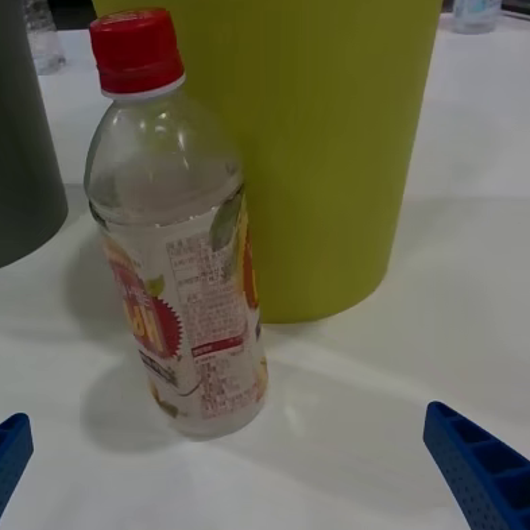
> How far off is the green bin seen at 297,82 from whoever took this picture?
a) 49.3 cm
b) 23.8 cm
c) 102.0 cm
b
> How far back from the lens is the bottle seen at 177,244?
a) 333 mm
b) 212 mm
b
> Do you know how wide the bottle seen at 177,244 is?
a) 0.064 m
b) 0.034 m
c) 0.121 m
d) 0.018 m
a
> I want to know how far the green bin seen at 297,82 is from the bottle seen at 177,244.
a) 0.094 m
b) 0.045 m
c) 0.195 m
a
